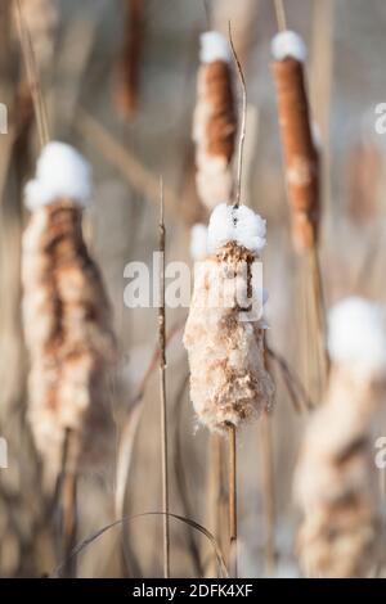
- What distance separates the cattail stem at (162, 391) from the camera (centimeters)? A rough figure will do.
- It's 70 cm away.
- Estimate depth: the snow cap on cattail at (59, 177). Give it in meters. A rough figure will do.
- Its depth is about 0.78 m.
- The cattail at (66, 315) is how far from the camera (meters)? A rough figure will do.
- Approximately 0.77 m.
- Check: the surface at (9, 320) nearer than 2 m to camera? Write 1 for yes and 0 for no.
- 1
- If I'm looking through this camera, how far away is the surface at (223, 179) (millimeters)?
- Roughly 789 mm from the viewpoint.
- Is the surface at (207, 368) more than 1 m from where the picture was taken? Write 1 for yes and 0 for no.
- 0
